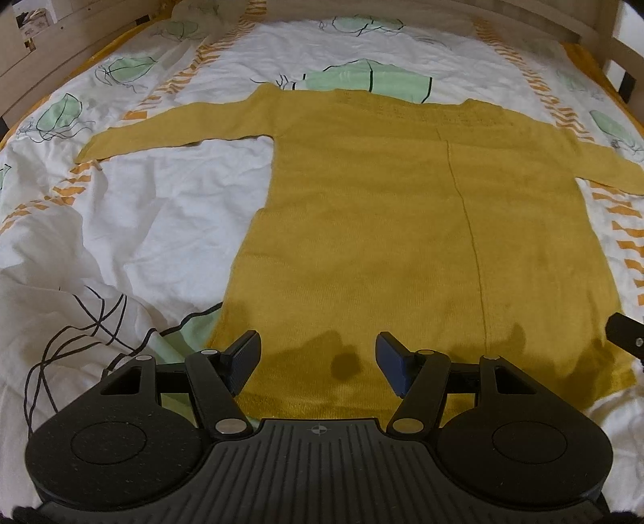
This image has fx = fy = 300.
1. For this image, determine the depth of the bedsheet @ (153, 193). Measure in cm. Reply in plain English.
31.5 cm, roughly.
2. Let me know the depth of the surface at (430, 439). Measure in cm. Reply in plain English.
I'd say 5.8 cm.
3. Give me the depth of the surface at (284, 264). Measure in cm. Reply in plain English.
About 24.2 cm.
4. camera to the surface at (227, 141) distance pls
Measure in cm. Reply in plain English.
It's roughly 35.2 cm from the lens.
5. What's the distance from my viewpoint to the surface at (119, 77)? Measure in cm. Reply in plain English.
I'd estimate 50.9 cm.
